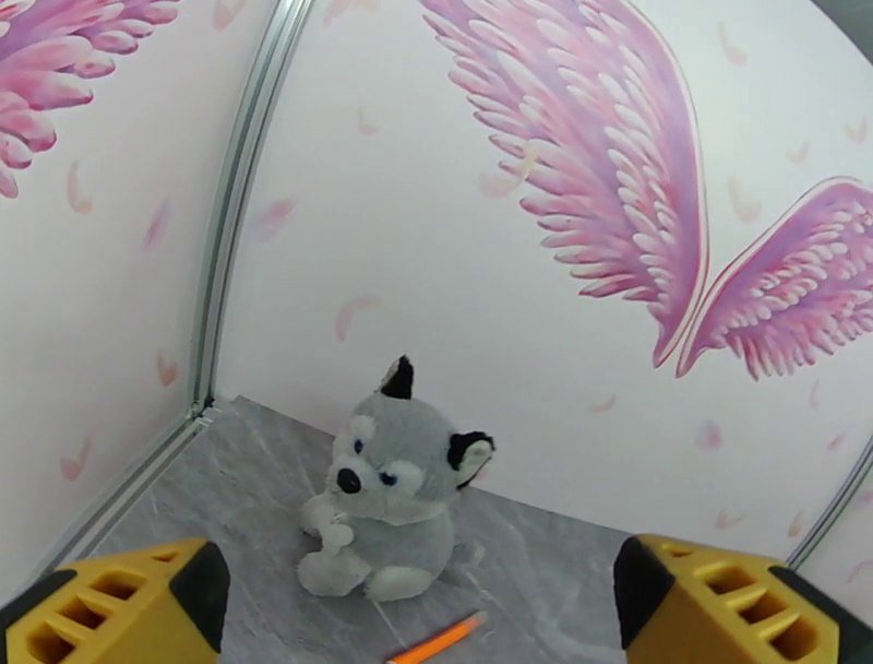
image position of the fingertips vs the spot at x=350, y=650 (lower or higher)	Higher.
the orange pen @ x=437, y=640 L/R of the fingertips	Right.
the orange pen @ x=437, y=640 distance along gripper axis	141 millimetres.
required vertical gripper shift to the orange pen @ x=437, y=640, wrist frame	Down: 344 millimetres.
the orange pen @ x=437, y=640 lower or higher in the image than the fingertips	Lower.
